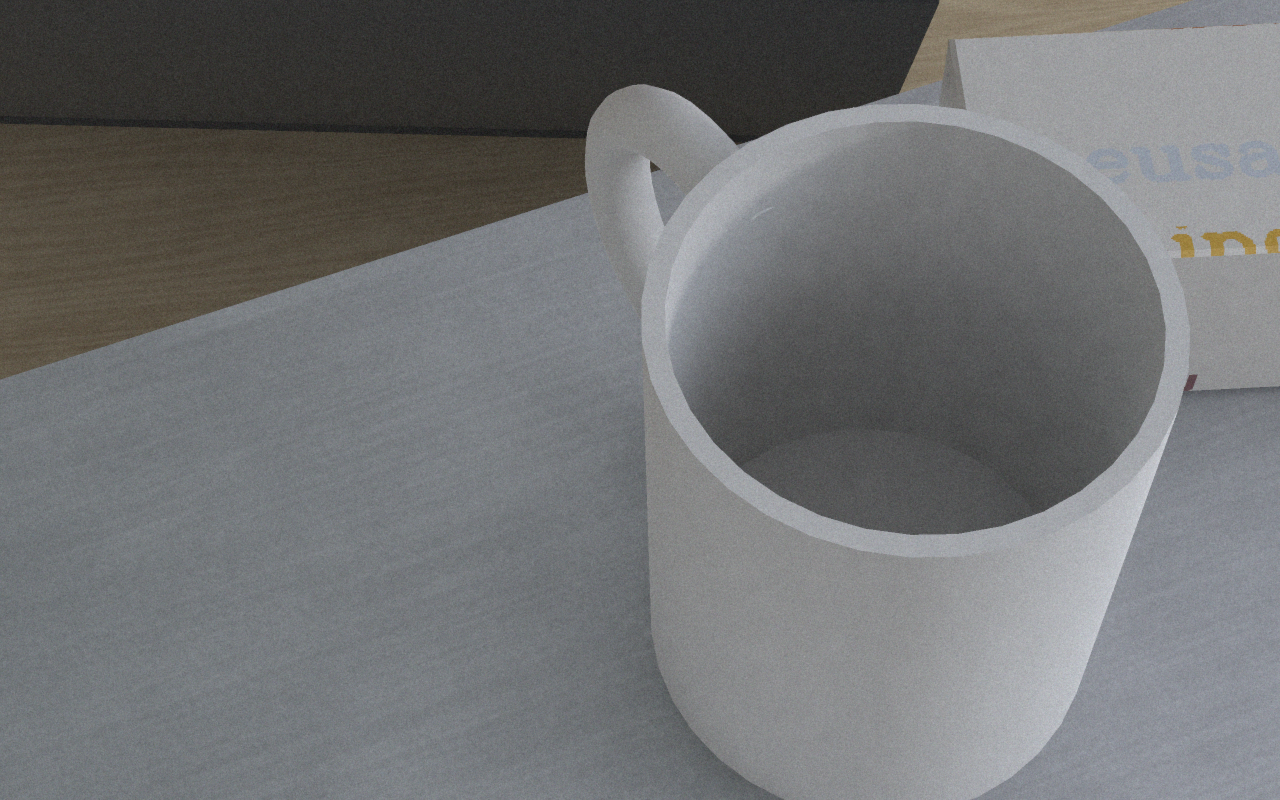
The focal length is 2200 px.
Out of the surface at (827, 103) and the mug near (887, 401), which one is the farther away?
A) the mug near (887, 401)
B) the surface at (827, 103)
B
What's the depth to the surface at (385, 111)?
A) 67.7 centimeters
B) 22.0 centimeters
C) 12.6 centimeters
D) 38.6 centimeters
A
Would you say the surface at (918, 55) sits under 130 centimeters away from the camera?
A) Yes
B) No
A
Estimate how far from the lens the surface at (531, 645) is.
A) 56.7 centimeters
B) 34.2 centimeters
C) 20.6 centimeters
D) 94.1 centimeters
B
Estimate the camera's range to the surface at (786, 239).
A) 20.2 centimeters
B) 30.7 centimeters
B
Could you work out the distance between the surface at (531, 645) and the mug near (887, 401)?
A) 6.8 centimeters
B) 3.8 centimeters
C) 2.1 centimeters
A
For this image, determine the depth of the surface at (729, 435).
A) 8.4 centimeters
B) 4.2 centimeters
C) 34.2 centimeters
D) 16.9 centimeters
C
